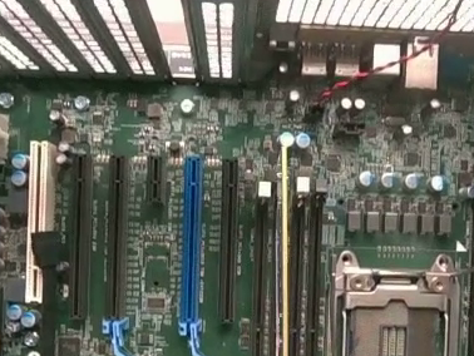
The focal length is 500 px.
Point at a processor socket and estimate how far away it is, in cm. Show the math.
Pixel: (395, 319)
Opposite edges: (326, 339), (456, 344)
Span in pixels = sqrt((456 - 326)^2 + (344 - 339)^2) = 130 px
Real span ≈ 7.6 cm
Depth = focal length * real span / span in pixels = 500 * 7.6 / 130 = 29.2 cm
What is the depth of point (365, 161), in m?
0.28
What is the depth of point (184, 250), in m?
0.27
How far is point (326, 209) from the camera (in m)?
0.28
